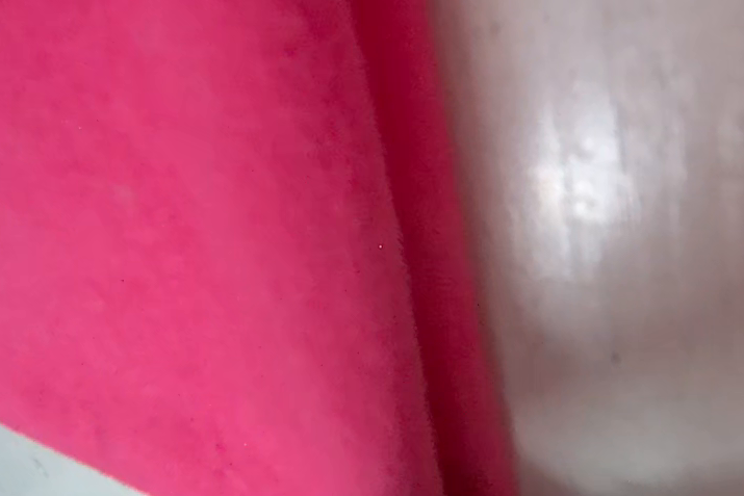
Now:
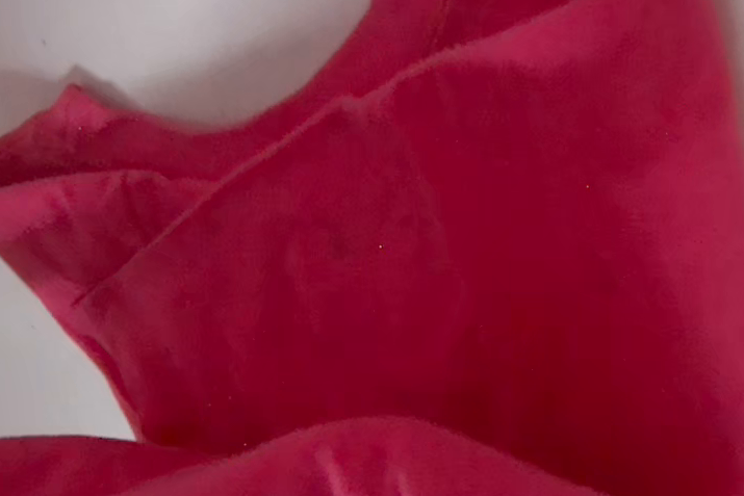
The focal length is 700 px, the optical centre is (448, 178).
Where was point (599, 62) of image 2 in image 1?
out of view
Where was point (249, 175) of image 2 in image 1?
out of view
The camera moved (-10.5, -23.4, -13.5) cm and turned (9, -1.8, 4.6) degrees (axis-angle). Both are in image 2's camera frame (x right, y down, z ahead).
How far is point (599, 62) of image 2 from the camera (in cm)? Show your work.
In image 1: out of view, so can't triangulate
Depth ≈ 12.5 cm
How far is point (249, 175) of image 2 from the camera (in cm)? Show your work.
In image 1: out of view, so can't triangulate
Depth ≈ 19.1 cm
